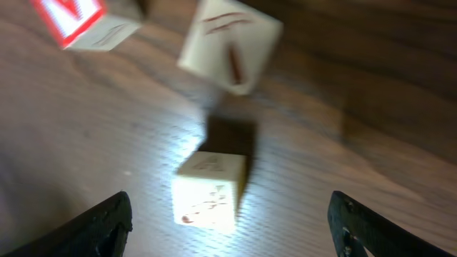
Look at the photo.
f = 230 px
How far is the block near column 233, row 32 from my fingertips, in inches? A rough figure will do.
3 inches
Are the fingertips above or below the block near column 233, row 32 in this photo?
below
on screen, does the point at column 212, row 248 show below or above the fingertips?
below
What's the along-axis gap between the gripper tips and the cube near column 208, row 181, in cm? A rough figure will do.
2 centimeters
